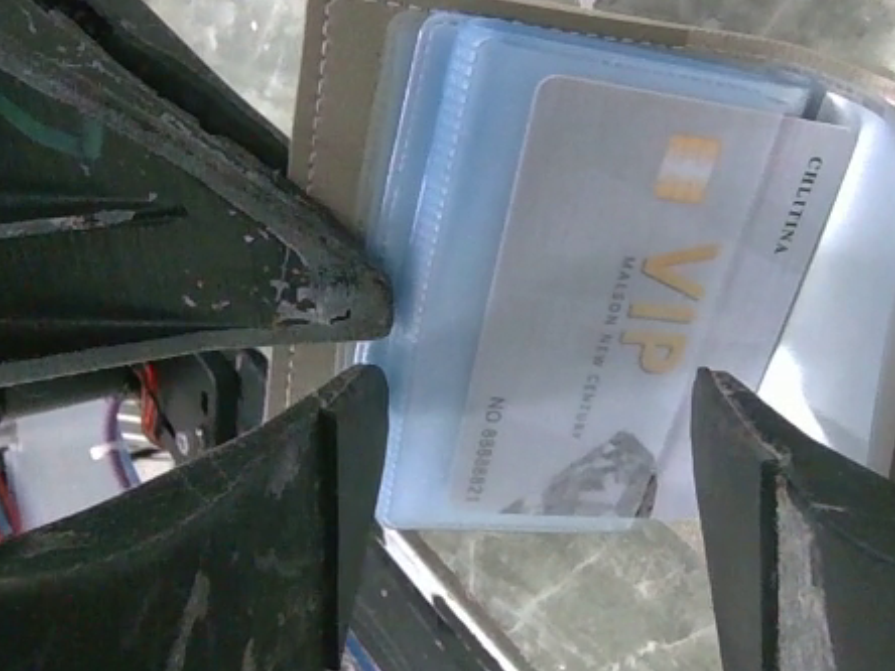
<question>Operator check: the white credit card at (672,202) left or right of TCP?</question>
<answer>right</answer>
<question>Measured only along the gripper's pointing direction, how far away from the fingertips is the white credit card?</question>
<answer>0.017 m</answer>
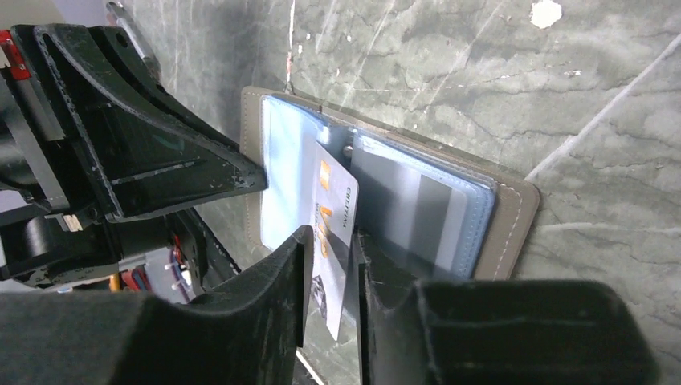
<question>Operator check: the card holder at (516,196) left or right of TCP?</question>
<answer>right</answer>
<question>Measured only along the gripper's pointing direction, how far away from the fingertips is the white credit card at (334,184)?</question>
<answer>0.014 m</answer>
